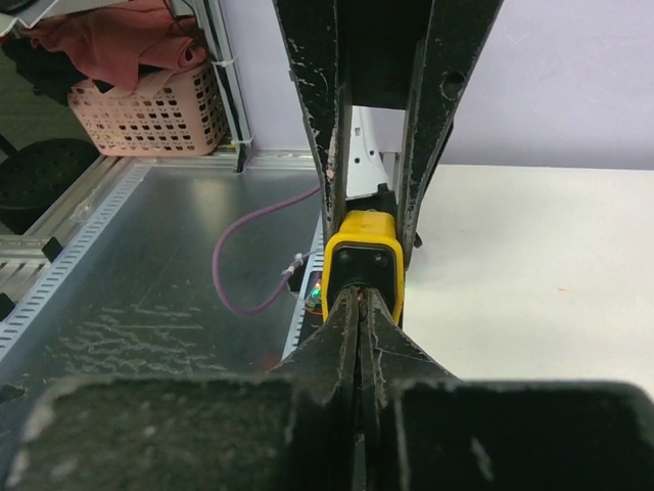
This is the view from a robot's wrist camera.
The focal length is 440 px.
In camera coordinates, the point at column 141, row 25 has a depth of 28 in.
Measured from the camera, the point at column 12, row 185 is 46 in away.
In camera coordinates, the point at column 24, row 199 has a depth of 45 in.
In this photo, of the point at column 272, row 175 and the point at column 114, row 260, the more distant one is the point at column 272, row 175.
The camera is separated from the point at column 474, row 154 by 31 in.
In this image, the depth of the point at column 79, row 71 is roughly 28 in.
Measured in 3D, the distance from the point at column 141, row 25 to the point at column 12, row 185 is 28 in.
